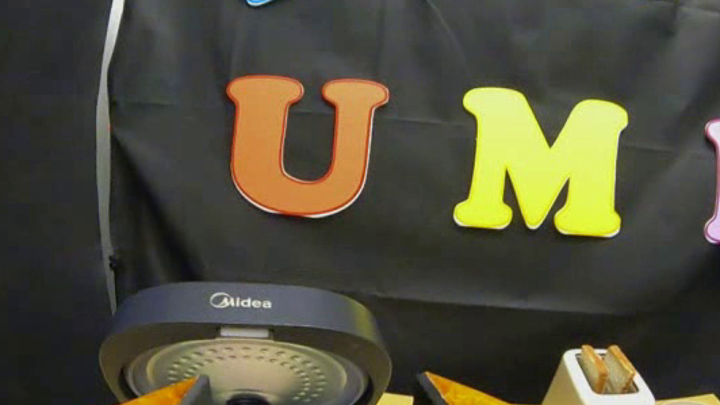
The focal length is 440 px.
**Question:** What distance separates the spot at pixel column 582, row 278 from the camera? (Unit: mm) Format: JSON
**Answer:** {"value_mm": 733}

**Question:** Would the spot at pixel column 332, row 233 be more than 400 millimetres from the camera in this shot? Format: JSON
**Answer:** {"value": true}

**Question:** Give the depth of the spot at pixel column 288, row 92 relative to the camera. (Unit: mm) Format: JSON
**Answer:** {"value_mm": 809}

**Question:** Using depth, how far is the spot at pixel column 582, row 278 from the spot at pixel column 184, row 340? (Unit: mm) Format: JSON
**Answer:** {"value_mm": 729}

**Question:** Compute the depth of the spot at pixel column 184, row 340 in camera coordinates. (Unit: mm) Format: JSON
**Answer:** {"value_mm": 240}

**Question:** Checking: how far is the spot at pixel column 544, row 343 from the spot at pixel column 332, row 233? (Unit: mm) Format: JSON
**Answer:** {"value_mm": 483}

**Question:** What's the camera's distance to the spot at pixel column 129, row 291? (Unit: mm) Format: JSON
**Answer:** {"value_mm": 867}

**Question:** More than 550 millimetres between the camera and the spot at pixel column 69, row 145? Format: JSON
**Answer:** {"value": true}

